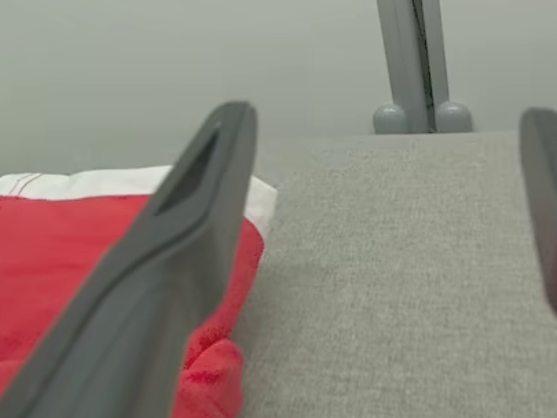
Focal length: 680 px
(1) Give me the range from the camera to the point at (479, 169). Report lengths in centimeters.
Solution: Roughly 38.5cm
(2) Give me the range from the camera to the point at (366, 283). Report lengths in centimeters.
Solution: Roughly 31.5cm
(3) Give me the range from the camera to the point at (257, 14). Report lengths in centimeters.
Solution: Roughly 73.1cm
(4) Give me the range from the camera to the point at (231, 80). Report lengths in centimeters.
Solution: Roughly 79.3cm
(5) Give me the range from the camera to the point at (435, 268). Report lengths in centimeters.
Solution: Roughly 31.2cm
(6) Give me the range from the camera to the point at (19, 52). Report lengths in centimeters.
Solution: Roughly 87.0cm
